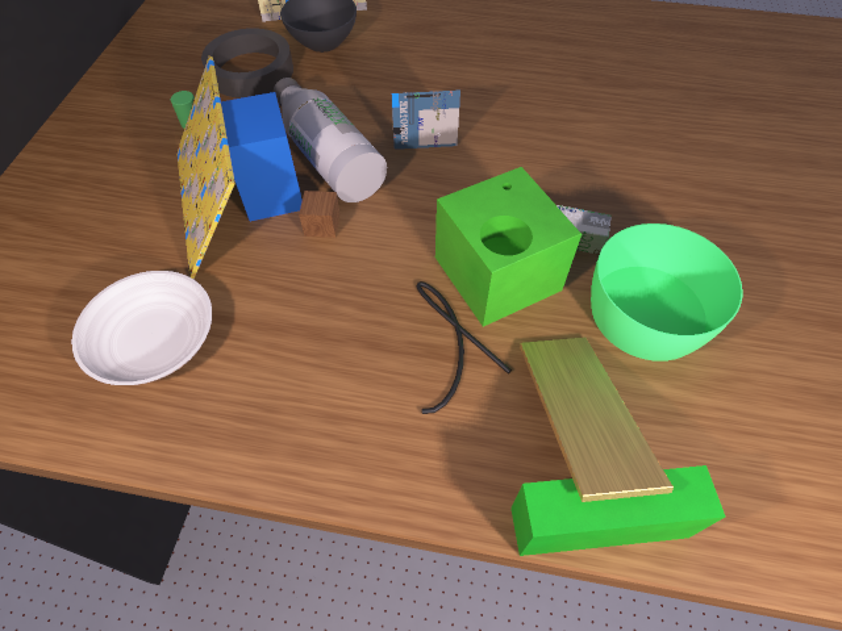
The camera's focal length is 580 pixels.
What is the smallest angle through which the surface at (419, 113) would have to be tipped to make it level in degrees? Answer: 90
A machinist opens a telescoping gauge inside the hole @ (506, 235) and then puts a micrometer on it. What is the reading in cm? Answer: 4.1
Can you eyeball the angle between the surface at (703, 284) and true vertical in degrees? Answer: 12
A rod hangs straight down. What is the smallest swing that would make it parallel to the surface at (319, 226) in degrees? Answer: 0
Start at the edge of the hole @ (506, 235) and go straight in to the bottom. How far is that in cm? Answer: 2.6
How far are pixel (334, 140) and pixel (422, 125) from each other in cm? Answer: 10.2
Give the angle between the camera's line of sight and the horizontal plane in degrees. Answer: 57
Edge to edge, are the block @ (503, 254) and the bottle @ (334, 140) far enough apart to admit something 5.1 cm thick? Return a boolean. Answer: True
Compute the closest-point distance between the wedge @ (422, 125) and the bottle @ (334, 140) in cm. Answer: 3.6
